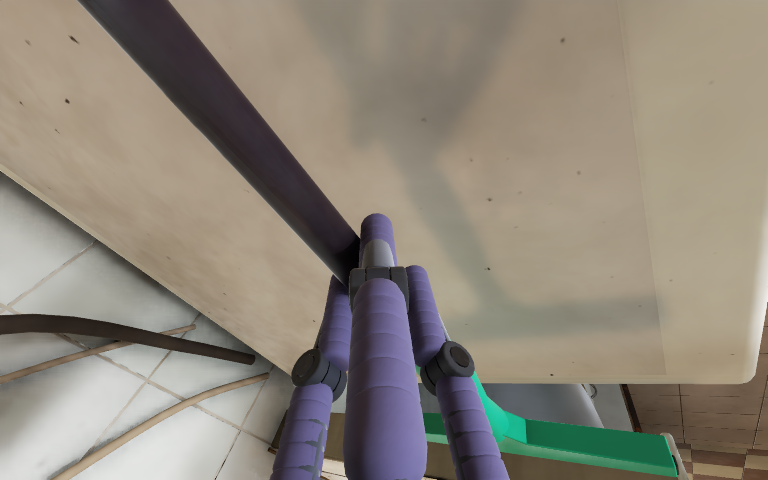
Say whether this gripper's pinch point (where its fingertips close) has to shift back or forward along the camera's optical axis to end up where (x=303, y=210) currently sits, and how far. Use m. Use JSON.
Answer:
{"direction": "back", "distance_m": 0.029}

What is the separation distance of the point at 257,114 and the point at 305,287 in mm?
214

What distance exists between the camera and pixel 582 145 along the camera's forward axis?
0.459ft

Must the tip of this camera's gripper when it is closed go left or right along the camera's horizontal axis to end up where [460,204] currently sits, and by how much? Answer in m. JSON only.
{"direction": "right", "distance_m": 0.048}

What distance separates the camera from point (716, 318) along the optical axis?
190 millimetres

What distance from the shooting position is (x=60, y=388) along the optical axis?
0.996 feet

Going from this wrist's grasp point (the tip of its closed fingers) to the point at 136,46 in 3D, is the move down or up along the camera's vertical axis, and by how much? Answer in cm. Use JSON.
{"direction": "up", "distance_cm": 6.6}

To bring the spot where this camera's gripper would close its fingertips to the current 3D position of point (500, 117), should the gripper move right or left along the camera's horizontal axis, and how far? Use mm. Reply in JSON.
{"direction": "right", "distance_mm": 57}

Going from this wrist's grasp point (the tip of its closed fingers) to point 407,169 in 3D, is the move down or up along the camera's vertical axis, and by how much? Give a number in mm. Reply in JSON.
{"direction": "up", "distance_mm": 57}

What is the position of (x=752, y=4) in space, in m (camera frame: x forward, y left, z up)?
(0.099, -0.123, 0.078)

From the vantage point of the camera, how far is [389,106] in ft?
0.49

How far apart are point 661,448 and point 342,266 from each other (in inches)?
8.24

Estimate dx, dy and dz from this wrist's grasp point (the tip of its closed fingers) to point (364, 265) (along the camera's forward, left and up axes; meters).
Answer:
(-0.038, 0.004, 0.008)

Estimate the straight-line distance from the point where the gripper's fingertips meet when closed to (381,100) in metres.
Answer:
0.09

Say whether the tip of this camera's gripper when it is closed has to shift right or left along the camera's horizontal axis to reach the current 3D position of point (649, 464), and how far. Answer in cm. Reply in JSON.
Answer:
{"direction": "right", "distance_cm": 15.0}

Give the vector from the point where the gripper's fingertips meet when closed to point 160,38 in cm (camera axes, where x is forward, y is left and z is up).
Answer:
(-5.6, 5.5, 6.8)

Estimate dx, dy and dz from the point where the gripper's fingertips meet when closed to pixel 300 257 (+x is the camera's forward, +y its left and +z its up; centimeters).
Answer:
(12.3, 7.0, 0.1)

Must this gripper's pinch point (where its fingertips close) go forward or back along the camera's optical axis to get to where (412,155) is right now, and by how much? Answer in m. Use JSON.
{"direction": "forward", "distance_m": 0.033}

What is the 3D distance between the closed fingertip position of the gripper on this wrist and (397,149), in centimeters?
7.5

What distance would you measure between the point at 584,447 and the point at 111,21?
0.28 m
